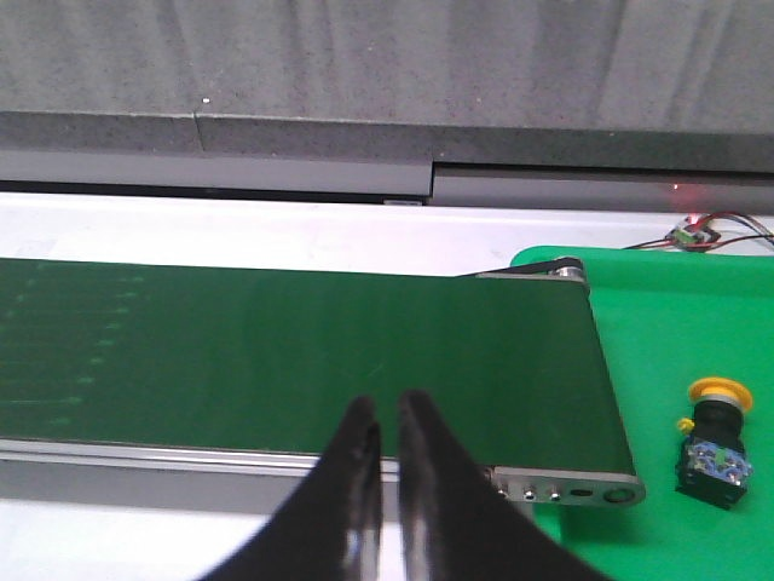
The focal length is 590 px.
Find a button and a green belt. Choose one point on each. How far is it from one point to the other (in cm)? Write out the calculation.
Button: pixel (714, 442), depth ≈ 36.6 cm
Green belt: pixel (304, 351), depth ≈ 37.8 cm
Difference across the image ≈ 25.9 cm
Depth difference = 37.8 - 36.6 = 1.2 cm
Straight-line distance = √(difference across the image² + depth difference²) = √(25.9² + 1.2²) = 25.9 cm
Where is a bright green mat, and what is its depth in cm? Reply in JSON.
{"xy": [683, 328], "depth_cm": 47.4}
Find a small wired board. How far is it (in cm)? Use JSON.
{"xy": [692, 231], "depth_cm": 54.7}
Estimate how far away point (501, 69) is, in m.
0.619
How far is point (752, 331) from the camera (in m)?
0.472
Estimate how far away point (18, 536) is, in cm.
36.8
